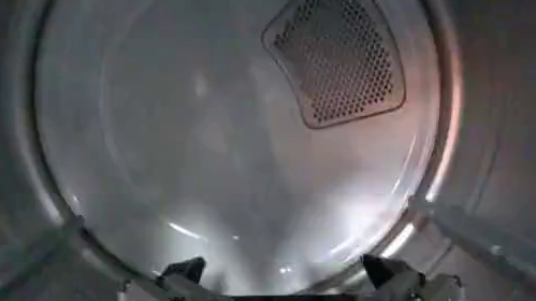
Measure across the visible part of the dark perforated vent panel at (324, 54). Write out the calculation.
Actual span: about 16.1 cm
Edges: (287, 75), (385, 21)
Apparent span = sqrt((385 - 287)^2 + (75 - 21)^2) = 112 px
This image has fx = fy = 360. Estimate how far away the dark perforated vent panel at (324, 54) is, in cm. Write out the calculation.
Depth = focal length * actual span / apparent span = 360 * 16.1 / 112 = 51.8 cm
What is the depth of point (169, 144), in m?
0.562
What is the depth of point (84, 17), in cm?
49.6
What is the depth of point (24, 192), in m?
0.485
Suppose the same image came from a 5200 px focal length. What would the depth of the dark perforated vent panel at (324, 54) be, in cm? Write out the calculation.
Depth = focal length * actual span / apparent span = 5200 * 16.1 / 112 = 747.5 cm
